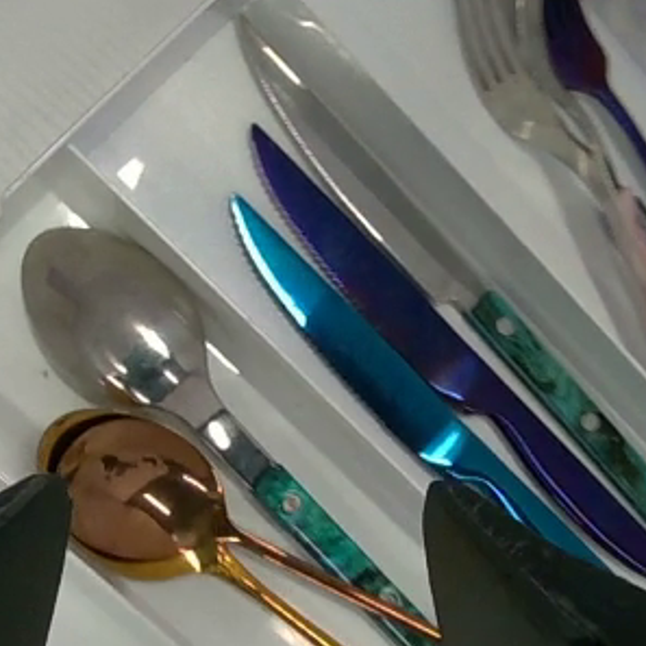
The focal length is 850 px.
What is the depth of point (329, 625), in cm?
27.2
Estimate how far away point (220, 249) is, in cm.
26.5
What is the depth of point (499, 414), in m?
0.285
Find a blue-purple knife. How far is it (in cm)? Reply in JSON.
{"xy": [396, 307], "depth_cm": 27.6}
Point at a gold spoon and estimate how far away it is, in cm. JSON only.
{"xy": [144, 492], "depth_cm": 23.5}
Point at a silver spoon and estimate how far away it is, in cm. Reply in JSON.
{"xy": [109, 314], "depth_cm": 24.9}
